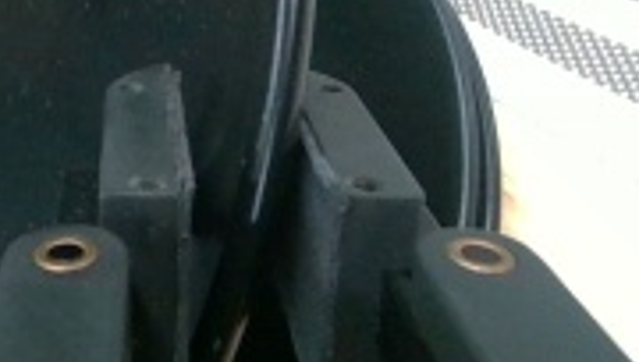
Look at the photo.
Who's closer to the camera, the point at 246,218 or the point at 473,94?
The point at 246,218.
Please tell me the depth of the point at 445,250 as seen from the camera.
0.077 meters.
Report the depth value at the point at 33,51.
0.162 meters.
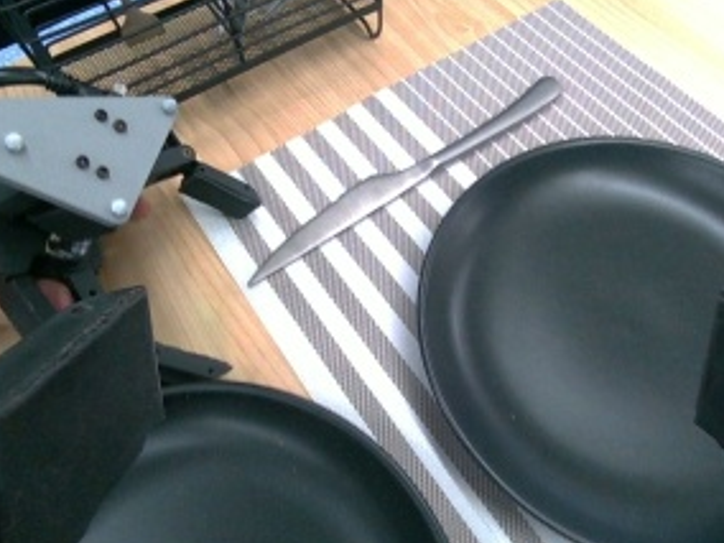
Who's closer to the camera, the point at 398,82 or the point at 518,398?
The point at 518,398.
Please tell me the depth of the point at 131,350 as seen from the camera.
0.078 meters.
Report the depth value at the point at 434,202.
0.320 meters.
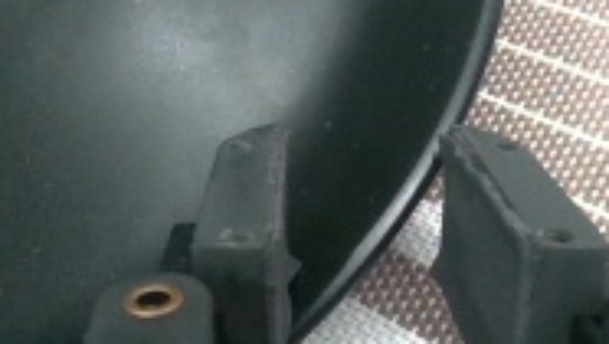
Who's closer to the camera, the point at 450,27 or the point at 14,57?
The point at 450,27.
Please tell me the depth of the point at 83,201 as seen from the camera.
0.124 meters.
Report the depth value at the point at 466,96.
0.094 meters.
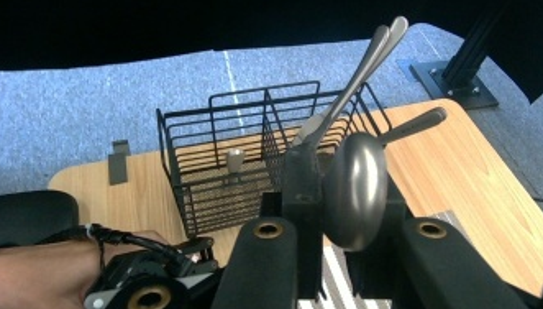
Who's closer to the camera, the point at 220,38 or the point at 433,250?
The point at 433,250.
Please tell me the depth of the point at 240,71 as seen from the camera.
1.495 meters.
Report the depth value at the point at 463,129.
0.534 meters.
